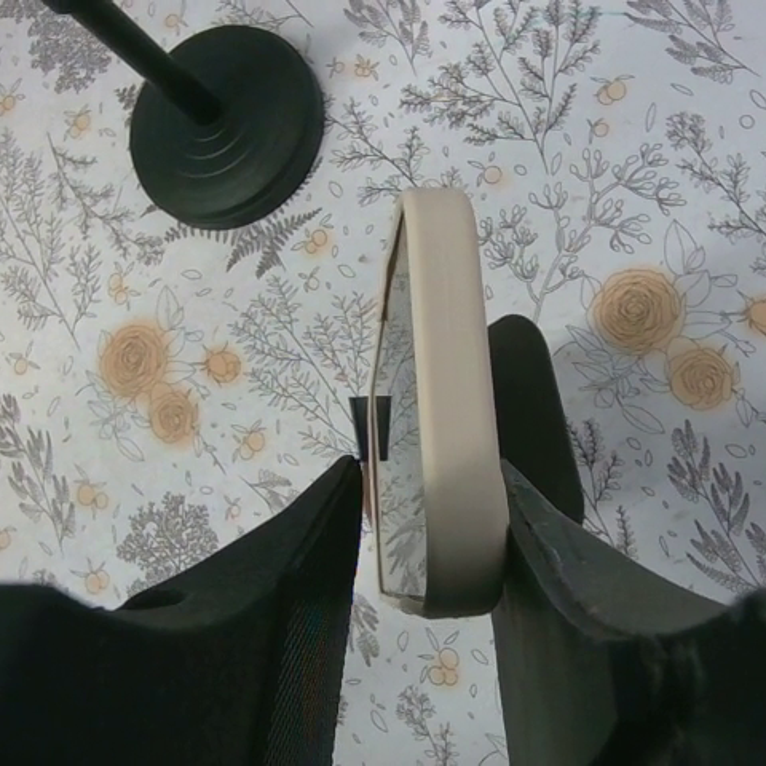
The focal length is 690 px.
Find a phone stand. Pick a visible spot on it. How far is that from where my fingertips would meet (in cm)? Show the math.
Where the fingertips would meet: pixel (420, 476), depth ≈ 14.9 cm
Phone stand: pixel (227, 115), depth ≈ 35.6 cm
Forward = object depth − fingertip depth = 35.6 − 14.9 = 20.7 cm
Right of the fingertips ≈ -10.1 cm
Down from the fingertips ≈ -16.1 cm
Total distance = √(forward² + right² + down²) = √(20.7² + (-10.1)² + (-16.1)²) = 28.1 cm
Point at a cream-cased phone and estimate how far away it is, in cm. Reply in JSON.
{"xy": [434, 471], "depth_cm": 11.1}
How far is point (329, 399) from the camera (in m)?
0.344
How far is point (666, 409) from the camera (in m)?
0.302
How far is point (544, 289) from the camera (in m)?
0.323
